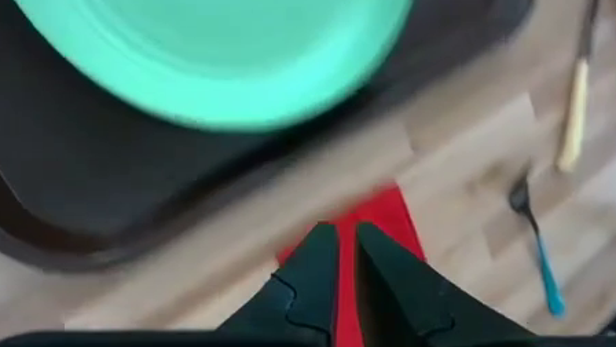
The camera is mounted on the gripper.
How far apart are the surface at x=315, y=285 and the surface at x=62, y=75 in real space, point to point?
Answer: Looks like 242mm.
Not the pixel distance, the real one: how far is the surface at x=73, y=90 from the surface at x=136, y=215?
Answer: My estimate is 84mm.
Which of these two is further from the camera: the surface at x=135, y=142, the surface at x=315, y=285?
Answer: The surface at x=135, y=142 is further away.
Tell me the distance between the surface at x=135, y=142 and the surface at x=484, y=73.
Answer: Around 298mm, point to point.
